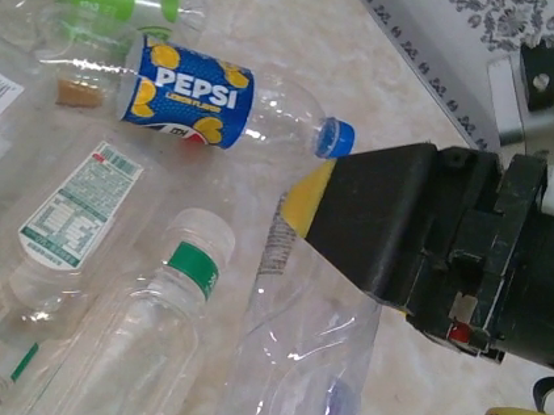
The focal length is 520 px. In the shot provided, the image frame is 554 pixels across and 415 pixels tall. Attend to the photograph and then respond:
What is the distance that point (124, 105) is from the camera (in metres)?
0.32

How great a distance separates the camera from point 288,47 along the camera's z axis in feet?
1.62

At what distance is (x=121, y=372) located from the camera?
0.25 meters

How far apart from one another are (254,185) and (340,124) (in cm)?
7.9

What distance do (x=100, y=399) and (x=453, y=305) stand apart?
6.57 inches

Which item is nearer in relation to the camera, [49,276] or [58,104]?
[49,276]

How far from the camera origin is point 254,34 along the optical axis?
0.48 metres

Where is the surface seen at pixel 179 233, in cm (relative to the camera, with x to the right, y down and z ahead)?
(-5.5, 1.4, 28.4)

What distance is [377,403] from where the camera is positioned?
34.5 centimetres

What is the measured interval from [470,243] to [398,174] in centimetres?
3.6

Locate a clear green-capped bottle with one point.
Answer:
[122, 397]

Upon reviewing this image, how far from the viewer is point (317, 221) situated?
209 mm

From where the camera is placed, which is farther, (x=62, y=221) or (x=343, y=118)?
(x=343, y=118)

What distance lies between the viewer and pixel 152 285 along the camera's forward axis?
0.840 ft

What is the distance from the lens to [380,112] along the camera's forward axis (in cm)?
51.8

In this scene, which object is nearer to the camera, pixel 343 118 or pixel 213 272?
pixel 213 272

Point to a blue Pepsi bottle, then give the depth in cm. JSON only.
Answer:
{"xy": [193, 95], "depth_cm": 32.3}

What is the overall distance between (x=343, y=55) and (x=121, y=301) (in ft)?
1.22

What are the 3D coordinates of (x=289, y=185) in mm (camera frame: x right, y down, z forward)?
(9, -16, 404)
